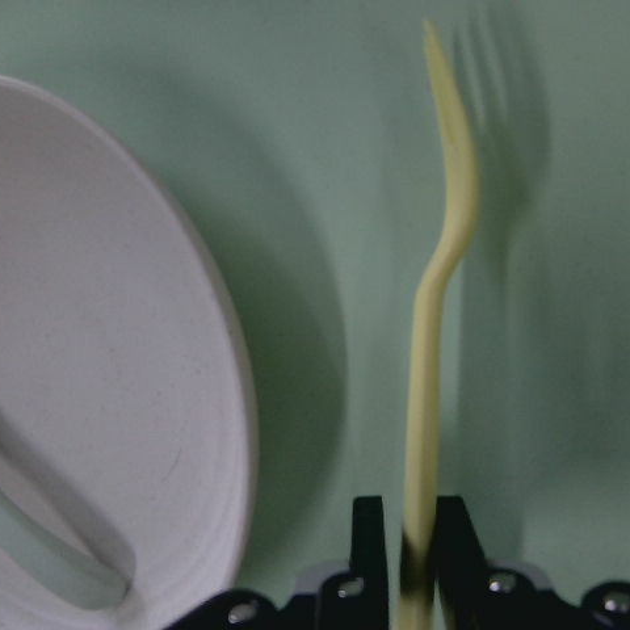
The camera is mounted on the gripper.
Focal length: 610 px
> How much more forward travel do the fingers need to be level with the plate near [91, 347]?
about 4.4 cm
> What lateral offset do the fingertips have to make up to be aligned with the plate?
left: 10.1 cm
> In the hand cam, gripper up or down to aim squarely at the plate?
up
